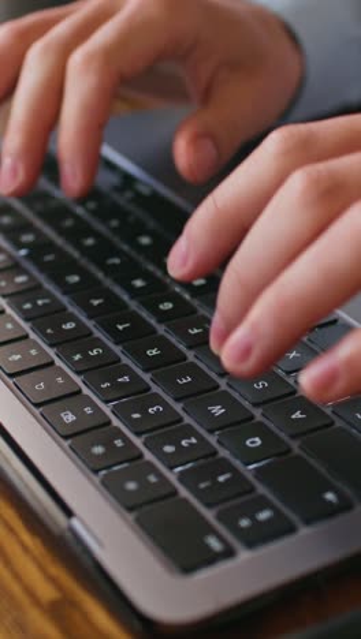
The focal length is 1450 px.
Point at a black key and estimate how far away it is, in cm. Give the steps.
Pixel: (179, 530)
Opposite edges: (144, 509), (222, 559)
Span in the image = √((222 - 144)² + (559 - 509)²) = 93 px
True span ≈ 2.0 cm
Distance from the camera = focal length × true span / span in the image = 1450 × 2.0 / 93 = 31.2 cm
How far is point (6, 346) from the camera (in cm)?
38.4
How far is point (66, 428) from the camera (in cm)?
34.7
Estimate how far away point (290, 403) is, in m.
0.35
